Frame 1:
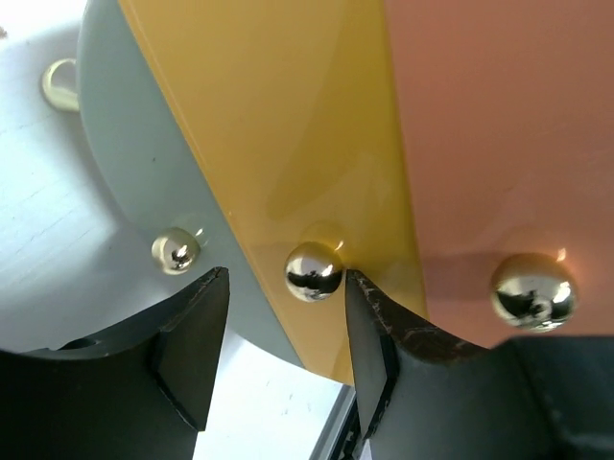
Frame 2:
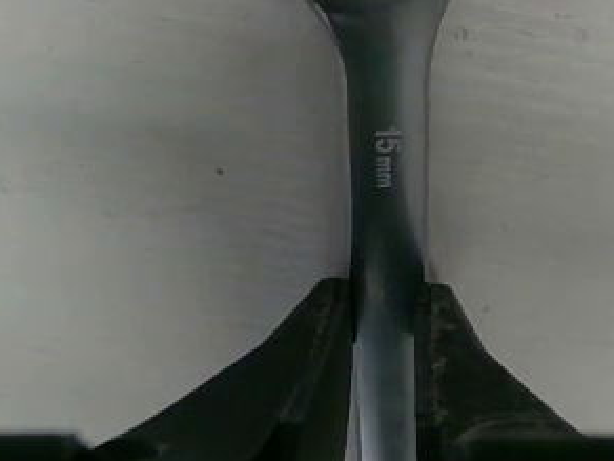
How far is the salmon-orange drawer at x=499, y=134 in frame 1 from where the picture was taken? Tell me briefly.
Close to 9.9 cm.
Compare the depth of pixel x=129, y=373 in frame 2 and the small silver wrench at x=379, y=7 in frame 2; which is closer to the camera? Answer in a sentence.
The small silver wrench at x=379, y=7 in frame 2 is closer.
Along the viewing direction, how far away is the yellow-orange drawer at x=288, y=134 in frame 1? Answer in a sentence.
The yellow-orange drawer at x=288, y=134 in frame 1 sits about 12.4 cm away.
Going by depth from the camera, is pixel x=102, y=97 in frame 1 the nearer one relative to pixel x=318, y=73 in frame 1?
No
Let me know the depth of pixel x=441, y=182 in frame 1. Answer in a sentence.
It's roughly 11.2 cm from the lens.
